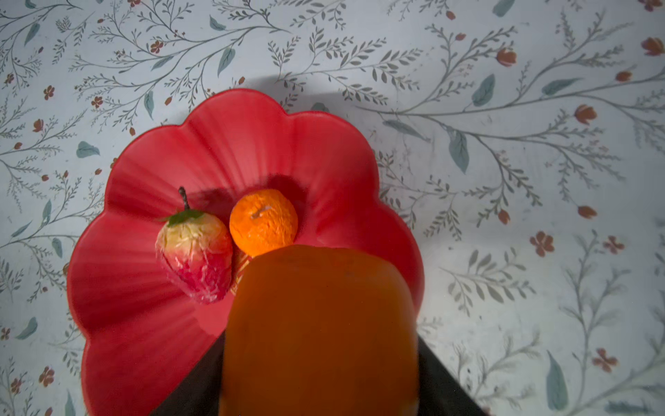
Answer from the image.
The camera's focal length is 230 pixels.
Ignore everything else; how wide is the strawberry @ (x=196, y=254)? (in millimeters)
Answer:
64
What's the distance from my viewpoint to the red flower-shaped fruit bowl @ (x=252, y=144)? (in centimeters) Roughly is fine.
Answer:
20
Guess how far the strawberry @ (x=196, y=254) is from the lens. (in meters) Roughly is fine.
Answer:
0.17
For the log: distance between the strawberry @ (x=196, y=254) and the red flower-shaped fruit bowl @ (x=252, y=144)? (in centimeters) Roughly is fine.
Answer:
9
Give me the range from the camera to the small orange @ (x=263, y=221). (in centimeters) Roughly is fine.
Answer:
17
